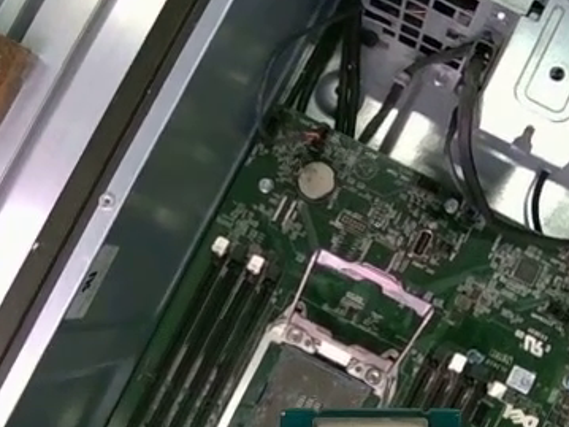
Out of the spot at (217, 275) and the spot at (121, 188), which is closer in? the spot at (121, 188)
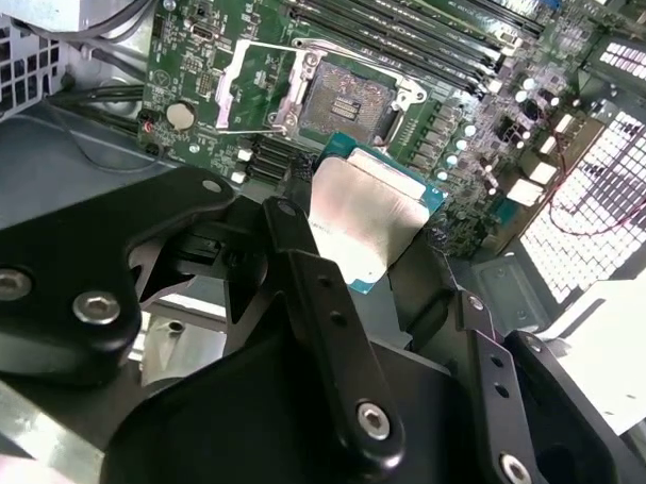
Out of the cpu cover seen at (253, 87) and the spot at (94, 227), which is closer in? the spot at (94, 227)
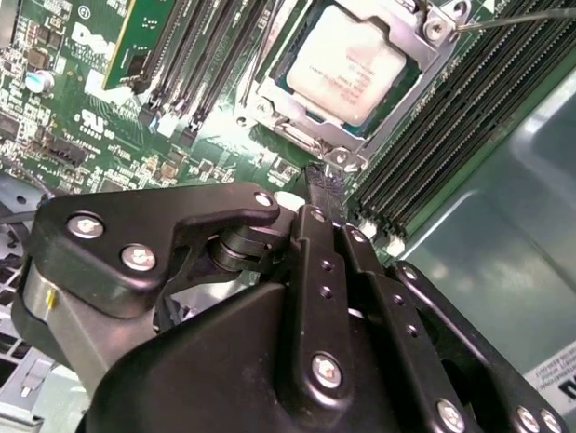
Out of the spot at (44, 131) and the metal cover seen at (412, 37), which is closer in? the metal cover seen at (412, 37)
